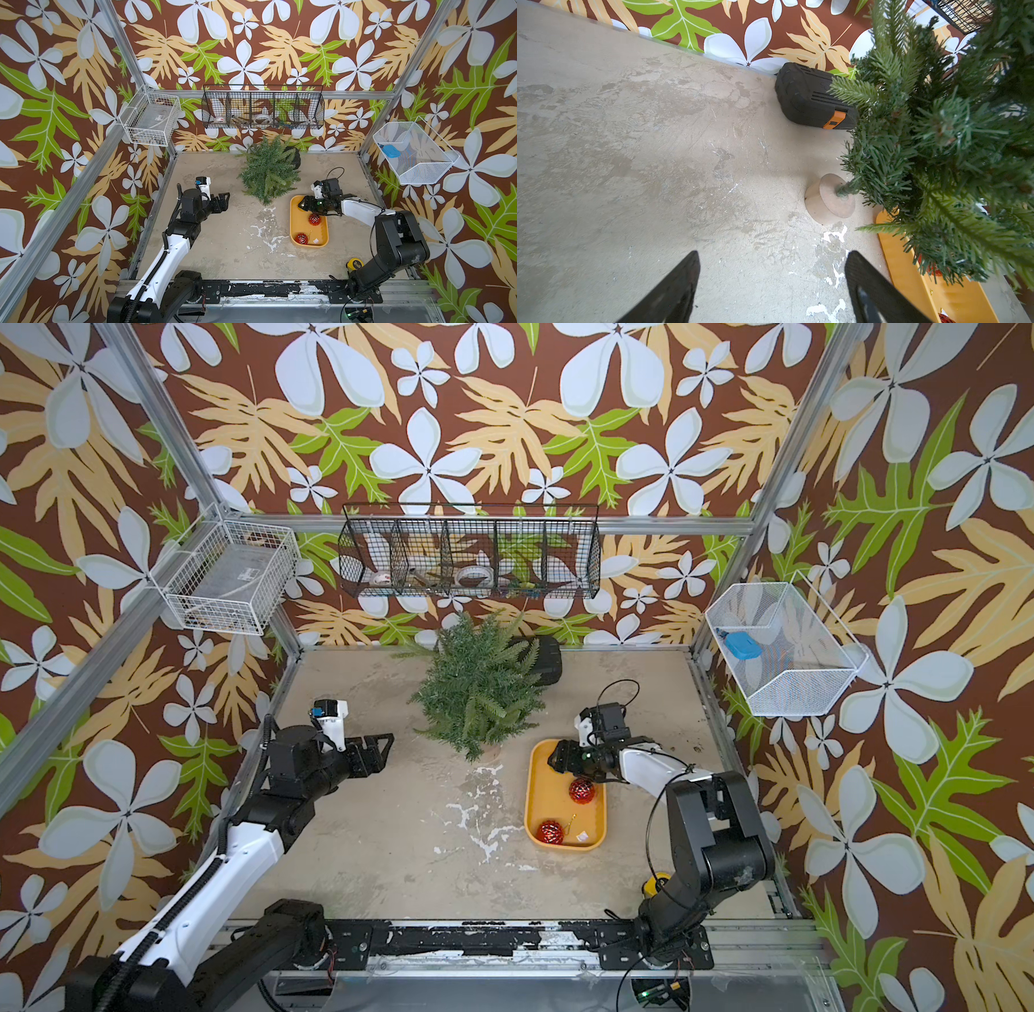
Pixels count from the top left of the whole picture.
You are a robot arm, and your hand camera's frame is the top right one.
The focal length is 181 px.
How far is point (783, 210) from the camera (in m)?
0.31
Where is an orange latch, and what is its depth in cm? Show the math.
Position in the image: (837, 116)
Edge pixels: (828, 129), (841, 112)
Span in pixels = sqrt((841 - 828)^2 + (129 - 112)^2) = 21 px
Real span: about 5.0 cm
Depth = focal length * real span / span in pixels = 181 * 5.0 / 21 = 43.1 cm
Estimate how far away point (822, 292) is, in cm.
27.4
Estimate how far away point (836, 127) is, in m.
0.47
